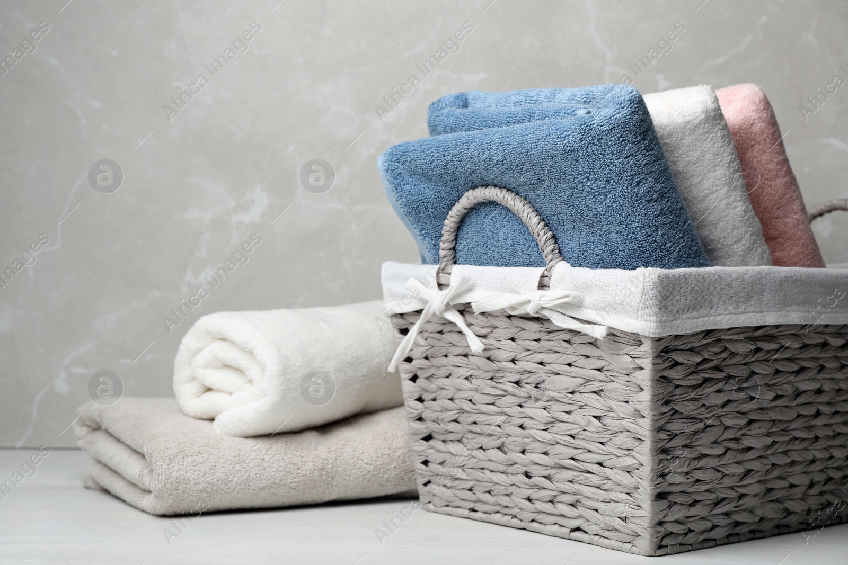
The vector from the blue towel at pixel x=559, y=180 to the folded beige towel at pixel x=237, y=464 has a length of 36.5cm.
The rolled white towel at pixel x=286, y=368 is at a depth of 98.3cm.
